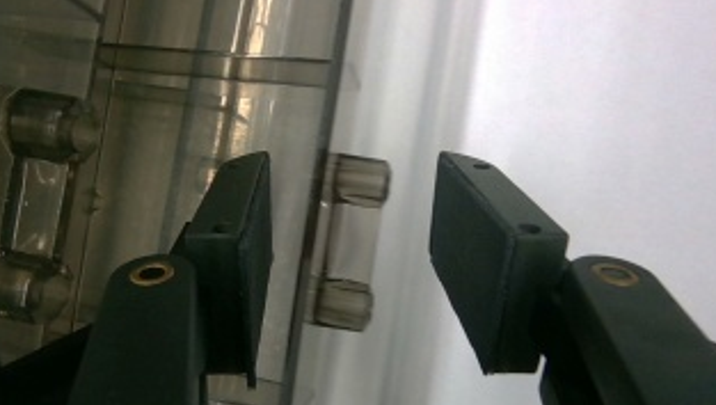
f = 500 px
Where along the depth axis is point 559,296, counting from the camera?
[A] 31 centimetres [B] 20 centimetres [C] 12 centimetres [D] 8 centimetres
[D]
If I'm looking through this camera, how far away is point 664,227?
[A] 30 centimetres [B] 15 centimetres
[B]
Find the depth of point 467,69.
[A] 15 centimetres [B] 33 centimetres [C] 7 centimetres [D] 69 centimetres
[A]
What is the Euclidean distance between point 467,69 and point 691,264?
[A] 14 centimetres [B] 8 centimetres
[B]
Which is farther out, point 669,264 or point 554,282?
[A] point 554,282 [B] point 669,264
[B]
Guess how far point 691,264 is from the lens.
[A] 9 centimetres [B] 5 centimetres [C] 14 centimetres
[C]
Judge whether point 570,342 lies more than 4.4 centimetres away from the camera.
[A] Yes [B] No
[A]
